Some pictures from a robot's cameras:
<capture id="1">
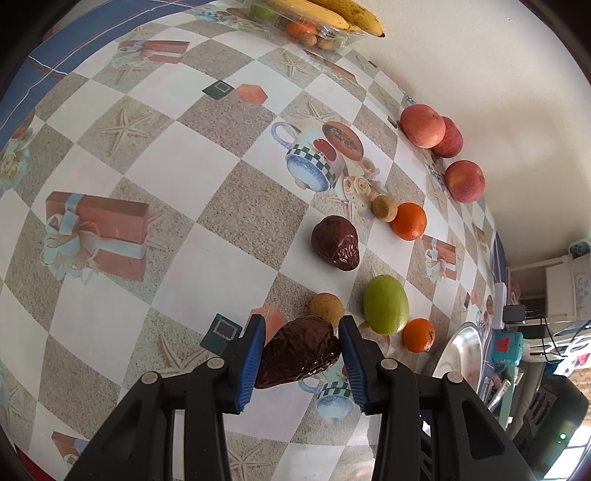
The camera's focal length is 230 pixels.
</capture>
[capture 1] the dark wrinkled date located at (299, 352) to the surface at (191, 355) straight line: 71 mm.
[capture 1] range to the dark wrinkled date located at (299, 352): 101 mm.
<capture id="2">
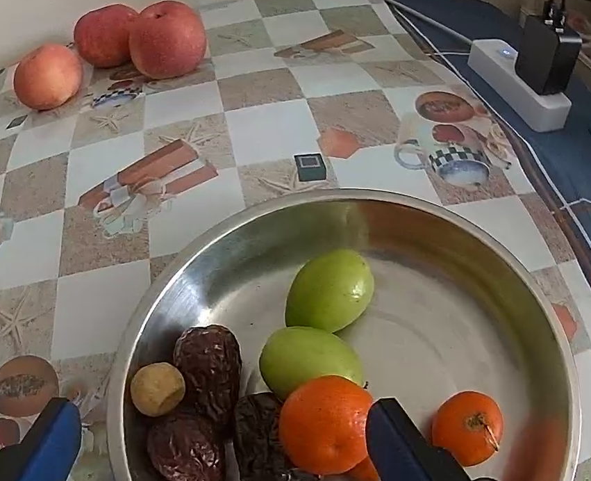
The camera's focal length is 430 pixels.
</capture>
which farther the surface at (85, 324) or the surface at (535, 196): The surface at (535, 196).
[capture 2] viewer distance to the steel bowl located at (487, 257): 221 mm.
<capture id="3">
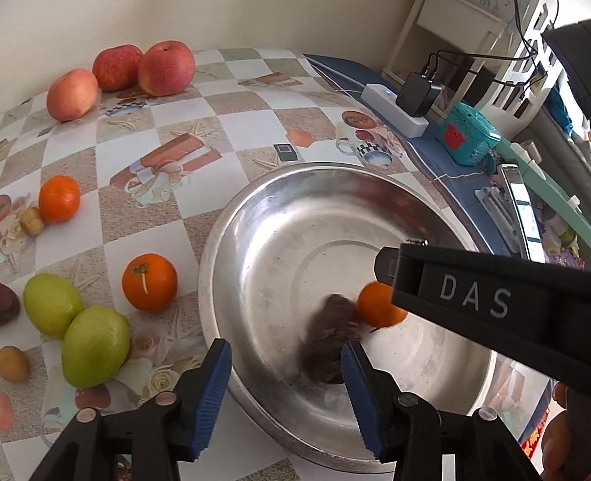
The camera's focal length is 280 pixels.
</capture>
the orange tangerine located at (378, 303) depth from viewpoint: 167 mm.
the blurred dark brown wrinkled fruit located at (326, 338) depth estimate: 177 mm.
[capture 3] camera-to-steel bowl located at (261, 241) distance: 201 mm.
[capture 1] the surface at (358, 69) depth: 262 mm.
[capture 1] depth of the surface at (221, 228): 141 mm.
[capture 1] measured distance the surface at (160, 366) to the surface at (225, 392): 78 mm.
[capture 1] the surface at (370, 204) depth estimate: 210 mm.
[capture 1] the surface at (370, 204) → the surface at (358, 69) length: 261 mm.
